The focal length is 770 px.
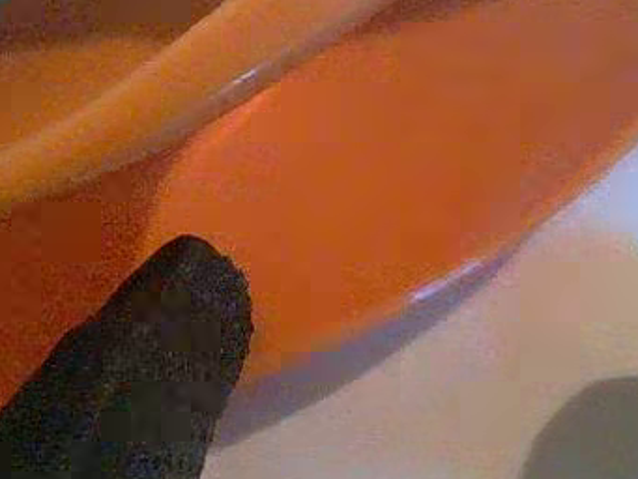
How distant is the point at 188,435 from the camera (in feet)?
0.272

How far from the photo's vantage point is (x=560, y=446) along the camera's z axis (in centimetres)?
10.2

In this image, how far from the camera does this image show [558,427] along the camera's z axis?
0.340ft

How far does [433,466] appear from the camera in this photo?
10.4 centimetres

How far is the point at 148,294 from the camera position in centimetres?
8.3

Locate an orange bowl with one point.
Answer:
(176,62)

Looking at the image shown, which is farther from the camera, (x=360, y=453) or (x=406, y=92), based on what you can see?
(x=406, y=92)

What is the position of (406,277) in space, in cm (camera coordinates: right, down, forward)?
(1.2, 0.5, 10.6)

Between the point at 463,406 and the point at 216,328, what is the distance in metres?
0.039

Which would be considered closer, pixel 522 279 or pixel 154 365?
pixel 154 365

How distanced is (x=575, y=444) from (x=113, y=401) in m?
0.064

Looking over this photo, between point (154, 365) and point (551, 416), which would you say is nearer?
point (154, 365)

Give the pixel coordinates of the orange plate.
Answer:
[511, 118]

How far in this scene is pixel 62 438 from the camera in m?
0.065

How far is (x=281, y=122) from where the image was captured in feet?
0.447

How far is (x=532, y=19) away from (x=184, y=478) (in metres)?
0.094

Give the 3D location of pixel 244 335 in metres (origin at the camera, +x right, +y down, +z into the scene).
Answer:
(-0.009, 0.012, 0.098)

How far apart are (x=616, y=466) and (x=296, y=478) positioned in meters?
0.044

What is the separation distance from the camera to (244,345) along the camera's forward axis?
0.098 m
